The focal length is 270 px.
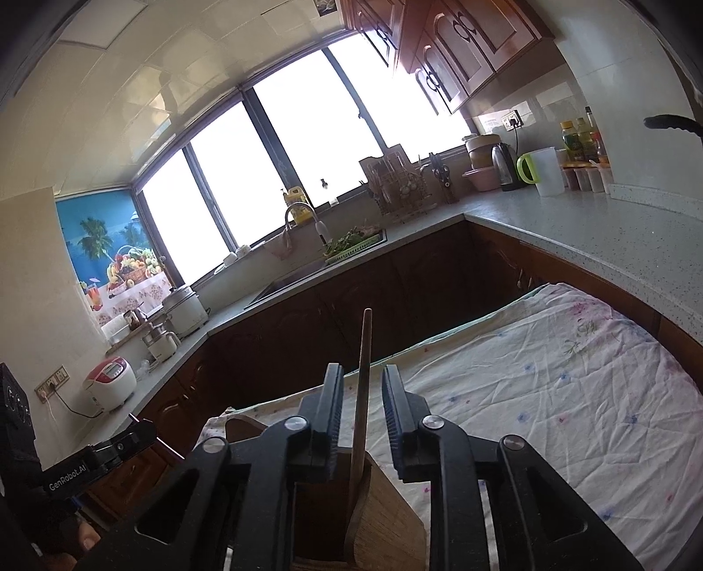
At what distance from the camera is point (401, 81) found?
1.348 m

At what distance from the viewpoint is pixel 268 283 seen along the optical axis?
1.782 metres

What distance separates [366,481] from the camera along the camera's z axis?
12.6 cm

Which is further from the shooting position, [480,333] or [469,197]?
[469,197]

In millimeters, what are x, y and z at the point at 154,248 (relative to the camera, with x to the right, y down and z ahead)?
(-1775, -465, 1854)

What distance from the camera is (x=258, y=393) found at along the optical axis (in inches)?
57.48

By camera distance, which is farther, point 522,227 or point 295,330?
point 295,330

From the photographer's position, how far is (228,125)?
5.142ft

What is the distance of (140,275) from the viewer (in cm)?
162.2

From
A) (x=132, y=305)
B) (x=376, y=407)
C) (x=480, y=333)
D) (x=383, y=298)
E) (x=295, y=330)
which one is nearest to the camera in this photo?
(x=376, y=407)

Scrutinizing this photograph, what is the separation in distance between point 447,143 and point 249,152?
140.1cm

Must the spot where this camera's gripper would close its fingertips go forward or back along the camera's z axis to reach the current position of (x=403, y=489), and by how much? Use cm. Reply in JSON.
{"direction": "forward", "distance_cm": 10.0}

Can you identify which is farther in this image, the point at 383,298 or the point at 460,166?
the point at 460,166

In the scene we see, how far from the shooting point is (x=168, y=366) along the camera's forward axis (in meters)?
1.055

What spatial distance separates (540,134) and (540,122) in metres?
0.067

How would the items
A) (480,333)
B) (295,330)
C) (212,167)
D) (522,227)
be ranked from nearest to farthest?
(480,333) → (522,227) → (295,330) → (212,167)

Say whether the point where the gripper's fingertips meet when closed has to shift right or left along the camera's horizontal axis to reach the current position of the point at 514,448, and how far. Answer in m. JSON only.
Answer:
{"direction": "right", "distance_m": 0.046}

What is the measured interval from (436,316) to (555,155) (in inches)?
33.61

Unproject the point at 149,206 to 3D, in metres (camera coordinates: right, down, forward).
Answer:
(-1.884, -0.862, 1.798)

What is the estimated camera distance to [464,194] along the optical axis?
4.444 feet

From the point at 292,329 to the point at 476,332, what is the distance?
3.339ft

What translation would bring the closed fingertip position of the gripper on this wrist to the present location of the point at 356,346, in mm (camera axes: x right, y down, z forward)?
(-3, 180, 1163)

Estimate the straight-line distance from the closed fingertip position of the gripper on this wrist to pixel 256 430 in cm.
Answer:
7.9

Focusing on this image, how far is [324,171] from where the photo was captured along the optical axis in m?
1.669

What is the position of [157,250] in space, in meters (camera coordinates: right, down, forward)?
(-1.757, -0.452, 1.881)

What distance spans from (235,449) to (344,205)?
161.6cm

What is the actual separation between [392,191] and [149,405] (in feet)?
5.101
